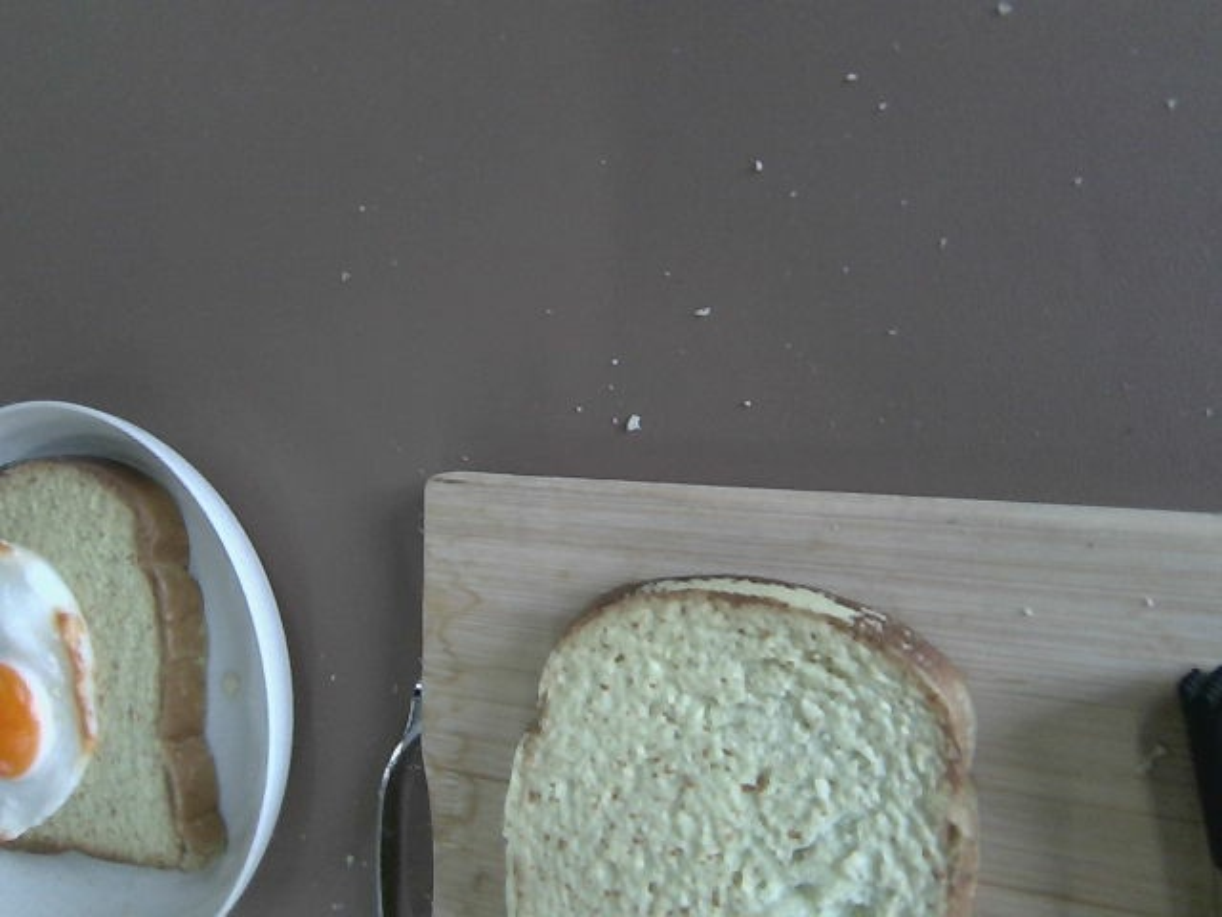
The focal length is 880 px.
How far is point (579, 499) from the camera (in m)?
0.240
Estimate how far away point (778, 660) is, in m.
0.204
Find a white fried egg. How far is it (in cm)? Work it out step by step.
Position in the image: (48, 715)
Edge pixels: (48, 564), (48, 816)
Span in pixels = 816 - 564 = 252 px
Actual span ≈ 8.9 cm
Depth = focal length * actual span / span in pixels = 880 * 8.9 / 252 = 31.1 cm
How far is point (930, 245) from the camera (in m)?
0.220
